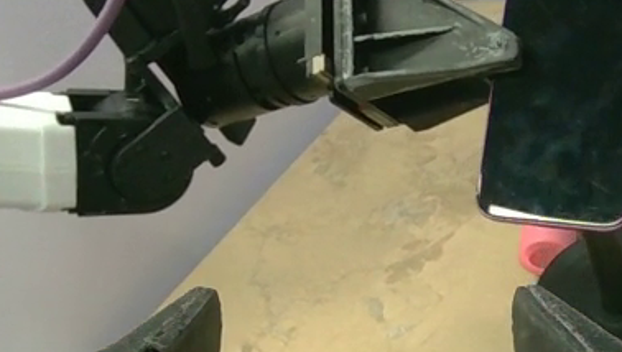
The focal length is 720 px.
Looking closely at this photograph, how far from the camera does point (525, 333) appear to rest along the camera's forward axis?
5.13 inches

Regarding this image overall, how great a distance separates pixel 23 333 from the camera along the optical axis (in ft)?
2.52

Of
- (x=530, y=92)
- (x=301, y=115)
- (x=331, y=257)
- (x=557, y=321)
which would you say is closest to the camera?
(x=557, y=321)

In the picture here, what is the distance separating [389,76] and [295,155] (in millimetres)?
575

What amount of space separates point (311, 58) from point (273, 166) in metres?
0.55

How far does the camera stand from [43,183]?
0.39 meters

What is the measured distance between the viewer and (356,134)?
85.2 centimetres

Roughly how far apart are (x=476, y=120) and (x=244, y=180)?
29.5cm

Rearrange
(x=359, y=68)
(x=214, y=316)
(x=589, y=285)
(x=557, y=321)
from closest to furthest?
(x=557, y=321) → (x=214, y=316) → (x=359, y=68) → (x=589, y=285)

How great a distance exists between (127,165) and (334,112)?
548 millimetres

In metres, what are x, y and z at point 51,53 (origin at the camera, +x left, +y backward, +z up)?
(0.257, -0.749, 0.121)

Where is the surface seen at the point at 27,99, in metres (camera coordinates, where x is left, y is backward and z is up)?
(0.153, -0.406, 0.041)

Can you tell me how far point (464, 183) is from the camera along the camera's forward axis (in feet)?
2.21

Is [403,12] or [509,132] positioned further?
[403,12]

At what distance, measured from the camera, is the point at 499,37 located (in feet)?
1.05

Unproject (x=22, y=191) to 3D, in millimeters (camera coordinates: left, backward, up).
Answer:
(151, -390, -9)

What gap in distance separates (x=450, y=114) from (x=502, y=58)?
51mm

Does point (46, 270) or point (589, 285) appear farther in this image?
point (46, 270)

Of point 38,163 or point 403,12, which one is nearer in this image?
point 403,12

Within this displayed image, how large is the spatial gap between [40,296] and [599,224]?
25.30 inches

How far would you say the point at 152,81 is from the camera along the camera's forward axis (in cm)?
40.8

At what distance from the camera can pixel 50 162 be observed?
38.8 cm

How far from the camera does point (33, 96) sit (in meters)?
0.41
